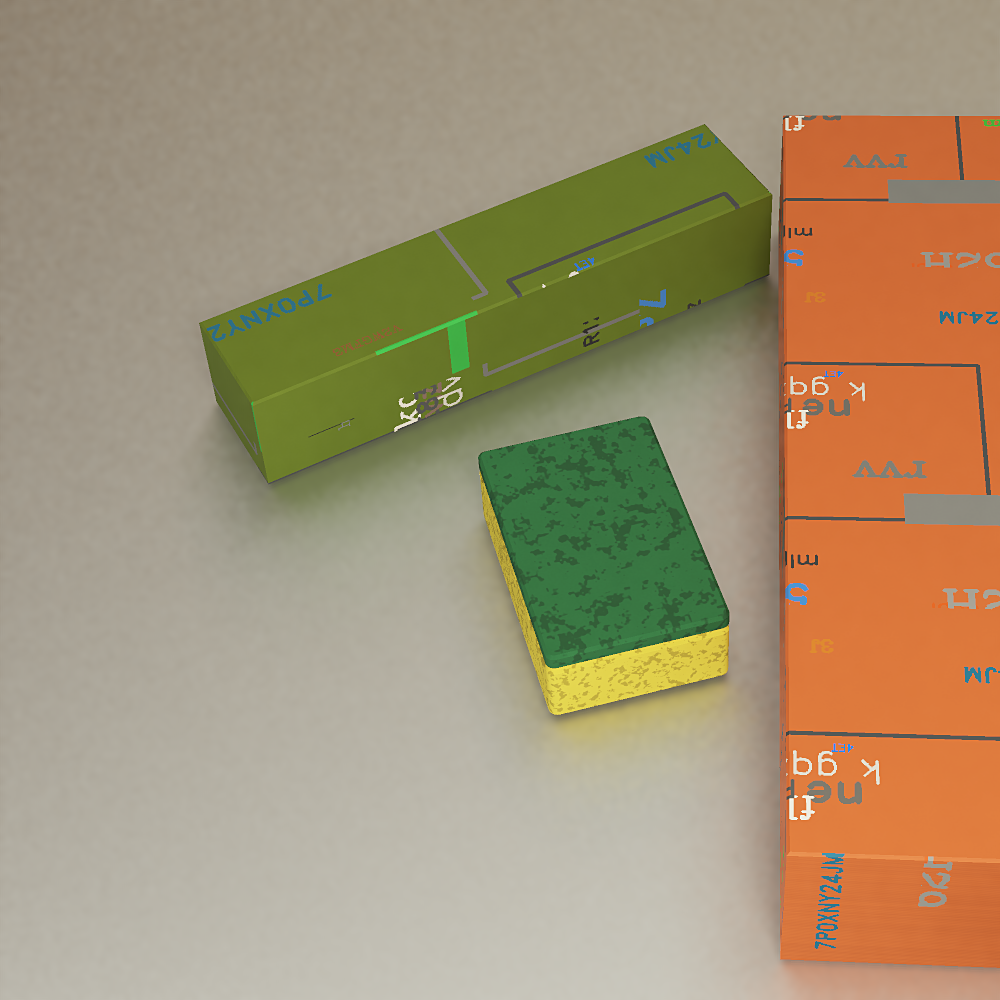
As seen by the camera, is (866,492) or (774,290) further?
(774,290)

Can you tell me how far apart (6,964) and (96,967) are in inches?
1.03

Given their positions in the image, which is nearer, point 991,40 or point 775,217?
point 775,217

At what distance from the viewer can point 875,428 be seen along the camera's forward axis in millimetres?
686

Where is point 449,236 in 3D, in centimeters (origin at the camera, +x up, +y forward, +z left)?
(9.1, 77.8, 1.7)

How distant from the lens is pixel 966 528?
65.8 centimetres

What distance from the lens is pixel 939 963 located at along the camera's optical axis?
0.623m

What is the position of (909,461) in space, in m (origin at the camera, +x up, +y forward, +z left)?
(0.012, 0.677, -0.123)

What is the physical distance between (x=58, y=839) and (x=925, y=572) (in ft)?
0.873

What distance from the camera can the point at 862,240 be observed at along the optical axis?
742mm

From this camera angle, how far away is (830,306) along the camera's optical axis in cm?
72.3

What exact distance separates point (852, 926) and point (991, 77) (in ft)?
1.309

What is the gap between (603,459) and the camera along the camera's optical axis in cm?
71.7

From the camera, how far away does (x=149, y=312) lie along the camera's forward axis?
0.820 metres

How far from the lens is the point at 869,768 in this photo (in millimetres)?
604

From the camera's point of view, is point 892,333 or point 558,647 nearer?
point 558,647

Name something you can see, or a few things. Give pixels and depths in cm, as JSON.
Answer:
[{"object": "box", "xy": [486, 301], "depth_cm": 75.5}]

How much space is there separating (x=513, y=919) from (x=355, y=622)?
121mm
